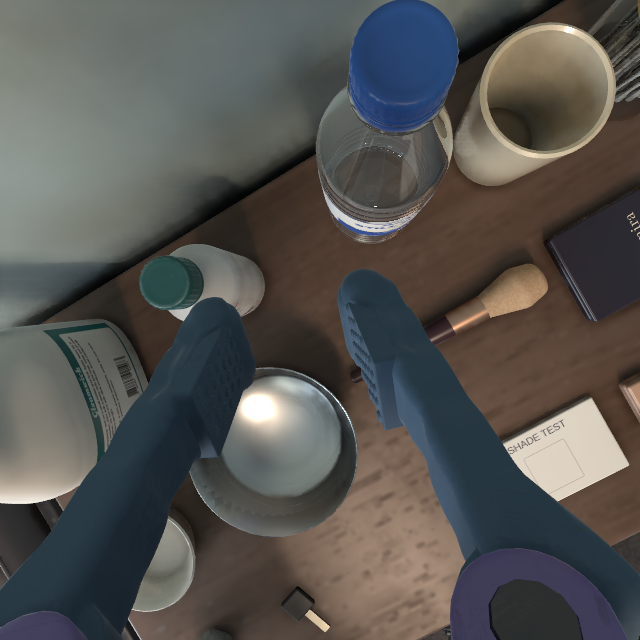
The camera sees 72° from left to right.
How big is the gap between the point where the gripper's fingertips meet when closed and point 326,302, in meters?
0.213

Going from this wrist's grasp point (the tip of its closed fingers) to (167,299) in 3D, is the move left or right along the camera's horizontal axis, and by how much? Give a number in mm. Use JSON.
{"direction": "left", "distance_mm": 67}

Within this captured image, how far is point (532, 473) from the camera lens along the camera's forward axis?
1.112 ft

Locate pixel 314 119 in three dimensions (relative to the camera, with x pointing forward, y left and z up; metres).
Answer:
(0.315, 0.004, 0.143)

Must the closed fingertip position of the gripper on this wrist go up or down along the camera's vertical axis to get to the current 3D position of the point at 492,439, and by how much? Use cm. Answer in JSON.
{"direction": "down", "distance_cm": 1.8}

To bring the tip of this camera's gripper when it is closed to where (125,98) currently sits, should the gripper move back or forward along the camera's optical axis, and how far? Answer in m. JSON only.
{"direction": "forward", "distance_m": 0.053}

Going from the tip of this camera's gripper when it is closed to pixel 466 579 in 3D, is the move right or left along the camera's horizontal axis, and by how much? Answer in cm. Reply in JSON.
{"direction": "right", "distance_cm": 2.6}

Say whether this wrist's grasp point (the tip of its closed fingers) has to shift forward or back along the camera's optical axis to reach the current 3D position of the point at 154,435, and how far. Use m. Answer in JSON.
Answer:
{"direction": "back", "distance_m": 0.042}

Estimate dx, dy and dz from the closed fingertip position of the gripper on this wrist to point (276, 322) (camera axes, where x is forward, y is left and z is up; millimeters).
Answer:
(216, 27, 0)

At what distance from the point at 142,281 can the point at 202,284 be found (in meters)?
0.029

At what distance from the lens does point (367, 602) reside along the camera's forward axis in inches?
14.21

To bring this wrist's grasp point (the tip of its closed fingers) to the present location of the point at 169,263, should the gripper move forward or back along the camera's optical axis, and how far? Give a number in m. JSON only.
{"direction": "forward", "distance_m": 0.079}

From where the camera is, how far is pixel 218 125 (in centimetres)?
25.1

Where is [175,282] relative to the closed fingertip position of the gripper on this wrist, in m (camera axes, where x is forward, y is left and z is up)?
(0.080, 0.063, 0.020)

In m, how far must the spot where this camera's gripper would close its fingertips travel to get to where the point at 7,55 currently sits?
0.125

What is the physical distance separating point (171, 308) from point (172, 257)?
25 millimetres

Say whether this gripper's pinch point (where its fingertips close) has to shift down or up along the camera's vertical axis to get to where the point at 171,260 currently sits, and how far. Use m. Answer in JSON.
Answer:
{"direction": "up", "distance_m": 0.031}

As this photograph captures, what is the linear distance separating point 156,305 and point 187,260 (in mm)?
29

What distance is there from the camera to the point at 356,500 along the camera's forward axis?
356 mm

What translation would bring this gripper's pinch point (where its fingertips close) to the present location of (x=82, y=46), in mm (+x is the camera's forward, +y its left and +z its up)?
(16, 74, 96)
